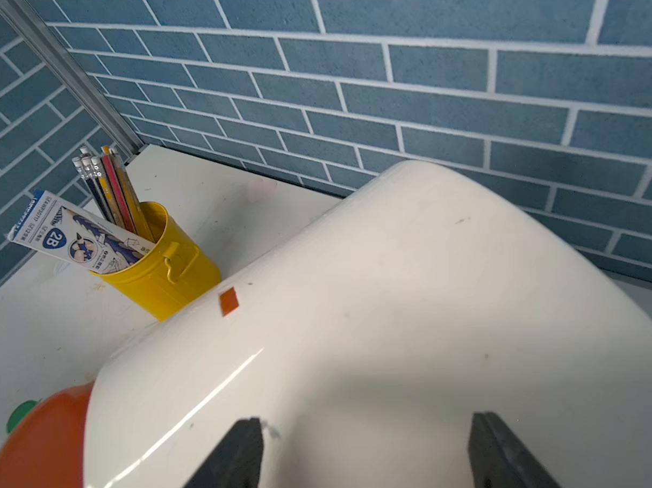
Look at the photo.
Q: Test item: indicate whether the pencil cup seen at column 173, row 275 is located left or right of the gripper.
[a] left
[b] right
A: [a]
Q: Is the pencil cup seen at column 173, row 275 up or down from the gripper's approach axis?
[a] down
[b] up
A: [a]
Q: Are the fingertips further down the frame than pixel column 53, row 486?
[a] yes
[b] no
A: [b]
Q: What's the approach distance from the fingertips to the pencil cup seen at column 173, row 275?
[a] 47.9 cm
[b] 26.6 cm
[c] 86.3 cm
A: [b]
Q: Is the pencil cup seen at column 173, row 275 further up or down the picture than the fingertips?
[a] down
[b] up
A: [b]
